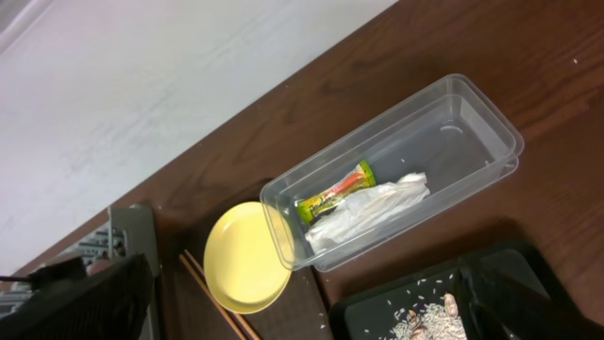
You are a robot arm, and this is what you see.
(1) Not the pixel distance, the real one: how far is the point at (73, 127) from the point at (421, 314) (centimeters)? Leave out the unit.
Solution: 65.6
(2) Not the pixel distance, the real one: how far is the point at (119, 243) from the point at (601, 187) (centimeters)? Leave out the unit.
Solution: 75.3
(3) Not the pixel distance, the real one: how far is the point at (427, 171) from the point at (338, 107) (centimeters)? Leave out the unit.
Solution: 19.9
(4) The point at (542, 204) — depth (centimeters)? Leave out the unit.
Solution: 38.1
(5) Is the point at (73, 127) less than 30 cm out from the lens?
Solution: no
